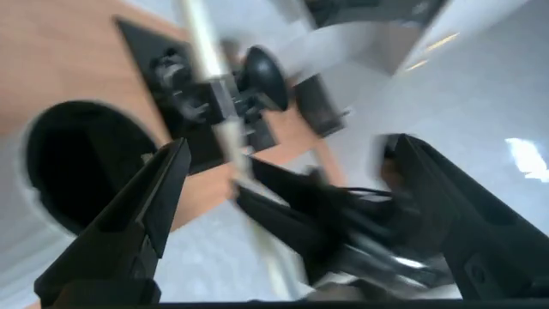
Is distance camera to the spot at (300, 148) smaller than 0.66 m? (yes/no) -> no
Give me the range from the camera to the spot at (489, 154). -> about 1.69 m
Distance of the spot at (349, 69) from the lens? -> about 1.96 m
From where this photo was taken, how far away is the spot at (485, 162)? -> about 1.74 m
